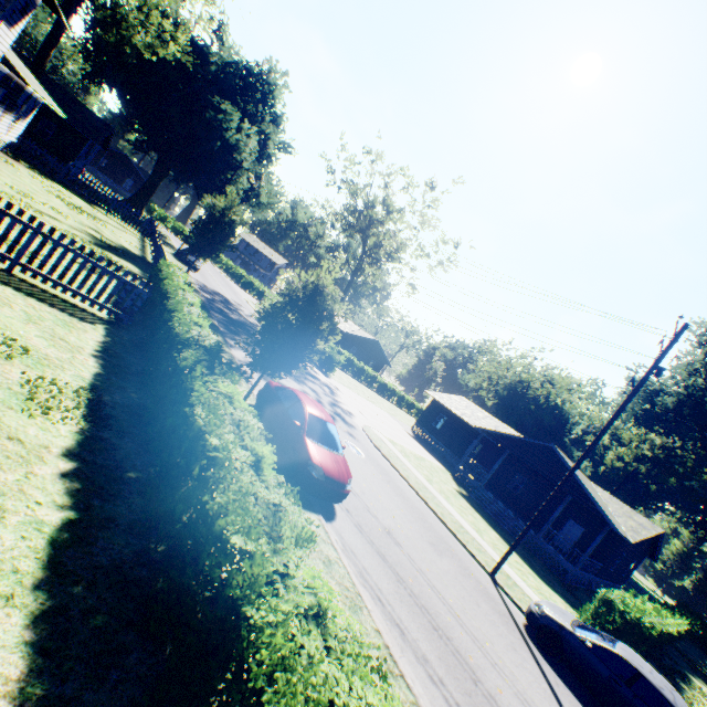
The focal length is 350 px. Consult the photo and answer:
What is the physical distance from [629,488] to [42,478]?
7972 cm

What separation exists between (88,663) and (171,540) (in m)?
1.25

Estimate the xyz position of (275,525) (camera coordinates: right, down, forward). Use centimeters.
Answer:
(-95, 209, 430)

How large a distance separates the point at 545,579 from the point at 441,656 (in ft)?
51.8

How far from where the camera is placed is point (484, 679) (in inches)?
291

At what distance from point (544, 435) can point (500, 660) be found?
55.2 m

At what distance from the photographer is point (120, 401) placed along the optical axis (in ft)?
24.8

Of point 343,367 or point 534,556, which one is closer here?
point 534,556

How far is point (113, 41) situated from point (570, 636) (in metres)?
48.4

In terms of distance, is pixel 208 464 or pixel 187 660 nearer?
pixel 187 660

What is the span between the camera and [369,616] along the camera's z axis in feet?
21.5

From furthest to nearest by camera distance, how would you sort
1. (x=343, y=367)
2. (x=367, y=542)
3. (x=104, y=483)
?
(x=343, y=367) → (x=367, y=542) → (x=104, y=483)

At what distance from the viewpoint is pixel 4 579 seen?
354 cm

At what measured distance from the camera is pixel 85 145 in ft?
104

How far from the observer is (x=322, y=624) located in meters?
3.42

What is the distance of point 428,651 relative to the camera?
7004 mm

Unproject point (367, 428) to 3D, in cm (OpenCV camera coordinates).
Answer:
(89, 482, 2284)

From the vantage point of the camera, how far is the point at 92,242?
59.9ft

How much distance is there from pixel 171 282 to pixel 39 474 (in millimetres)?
9717

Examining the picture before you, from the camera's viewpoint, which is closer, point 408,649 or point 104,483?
point 104,483

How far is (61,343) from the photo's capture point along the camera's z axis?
8031 millimetres

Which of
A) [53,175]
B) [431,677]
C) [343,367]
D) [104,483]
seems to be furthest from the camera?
[343,367]

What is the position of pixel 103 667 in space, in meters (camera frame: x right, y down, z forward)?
(-2.44, 3.06, 3.45)
